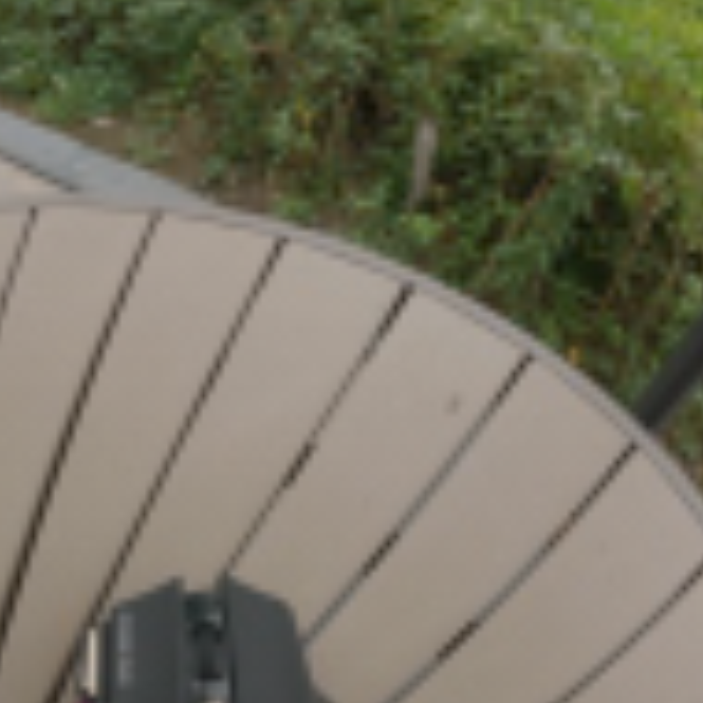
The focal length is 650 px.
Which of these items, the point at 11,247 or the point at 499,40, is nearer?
the point at 11,247

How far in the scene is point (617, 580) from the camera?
0.262 meters

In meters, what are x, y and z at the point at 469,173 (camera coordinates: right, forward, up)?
(0.275, 1.414, 0.405)

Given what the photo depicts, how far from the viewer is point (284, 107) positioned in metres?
1.575

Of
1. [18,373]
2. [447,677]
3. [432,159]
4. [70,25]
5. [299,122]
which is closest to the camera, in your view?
[447,677]

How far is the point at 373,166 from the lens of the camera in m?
1.583

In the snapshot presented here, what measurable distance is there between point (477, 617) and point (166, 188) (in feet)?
5.380

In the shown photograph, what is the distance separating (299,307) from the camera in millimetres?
326

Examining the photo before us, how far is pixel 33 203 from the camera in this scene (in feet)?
1.135

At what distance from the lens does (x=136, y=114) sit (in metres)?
1.854

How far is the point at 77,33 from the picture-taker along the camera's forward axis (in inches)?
71.61

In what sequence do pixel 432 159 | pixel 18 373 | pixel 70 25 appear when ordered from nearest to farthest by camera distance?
pixel 18 373 < pixel 432 159 < pixel 70 25

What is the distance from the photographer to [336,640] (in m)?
0.217

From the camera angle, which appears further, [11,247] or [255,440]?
[11,247]

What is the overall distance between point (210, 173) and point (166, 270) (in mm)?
1509

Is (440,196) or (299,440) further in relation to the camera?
(440,196)

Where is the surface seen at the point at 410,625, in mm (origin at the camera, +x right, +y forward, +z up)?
(25, 228, -101)

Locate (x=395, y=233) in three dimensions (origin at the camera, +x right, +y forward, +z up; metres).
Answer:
(0.113, 1.555, 0.289)

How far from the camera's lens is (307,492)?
256 millimetres

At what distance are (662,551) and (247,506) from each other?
200 mm

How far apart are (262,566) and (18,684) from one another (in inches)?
3.95

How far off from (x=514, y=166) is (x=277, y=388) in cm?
118.7

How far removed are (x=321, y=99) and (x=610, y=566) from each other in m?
1.479
